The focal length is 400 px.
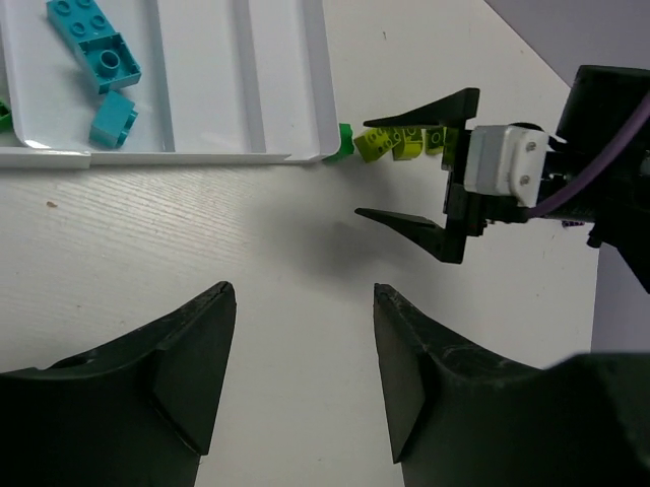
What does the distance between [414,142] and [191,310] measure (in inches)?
16.47

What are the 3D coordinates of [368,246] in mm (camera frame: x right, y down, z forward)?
(58, -2, 457)

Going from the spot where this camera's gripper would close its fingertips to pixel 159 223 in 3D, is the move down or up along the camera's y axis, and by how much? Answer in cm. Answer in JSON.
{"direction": "up", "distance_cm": 3.7}

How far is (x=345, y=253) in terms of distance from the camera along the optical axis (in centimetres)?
43.9

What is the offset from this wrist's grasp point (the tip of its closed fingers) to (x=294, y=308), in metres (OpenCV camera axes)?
(-0.018, 0.045, 0.253)

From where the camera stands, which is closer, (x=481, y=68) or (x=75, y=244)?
(x=75, y=244)

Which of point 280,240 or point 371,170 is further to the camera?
point 371,170

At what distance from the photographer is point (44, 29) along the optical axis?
29.7 centimetres

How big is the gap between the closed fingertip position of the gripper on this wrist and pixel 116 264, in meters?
0.231

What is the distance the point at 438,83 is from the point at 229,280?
0.387 metres

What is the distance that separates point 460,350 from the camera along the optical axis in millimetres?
83

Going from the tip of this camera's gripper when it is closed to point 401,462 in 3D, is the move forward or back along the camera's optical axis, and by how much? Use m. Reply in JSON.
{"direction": "back", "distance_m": 0.049}

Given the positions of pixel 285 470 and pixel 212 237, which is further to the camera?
pixel 285 470

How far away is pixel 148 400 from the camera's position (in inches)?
2.98

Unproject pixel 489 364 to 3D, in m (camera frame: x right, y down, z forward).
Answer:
(0.032, 0.022, 0.074)

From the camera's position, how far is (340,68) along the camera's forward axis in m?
0.448

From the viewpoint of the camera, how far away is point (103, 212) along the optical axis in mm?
316

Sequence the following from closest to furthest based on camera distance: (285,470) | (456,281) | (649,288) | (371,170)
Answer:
(649,288), (285,470), (371,170), (456,281)

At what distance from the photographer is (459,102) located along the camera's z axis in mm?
292

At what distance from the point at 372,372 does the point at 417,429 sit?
0.385m

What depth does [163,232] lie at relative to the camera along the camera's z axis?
1.115 feet

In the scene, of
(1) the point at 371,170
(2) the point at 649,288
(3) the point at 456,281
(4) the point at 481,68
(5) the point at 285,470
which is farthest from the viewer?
(4) the point at 481,68

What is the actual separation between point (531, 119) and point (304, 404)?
1.896 ft

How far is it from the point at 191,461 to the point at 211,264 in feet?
0.888

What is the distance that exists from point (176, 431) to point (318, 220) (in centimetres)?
34.2

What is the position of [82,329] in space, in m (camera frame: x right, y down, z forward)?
(-0.181, 0.063, 0.305)

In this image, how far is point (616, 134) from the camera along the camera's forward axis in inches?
10.86
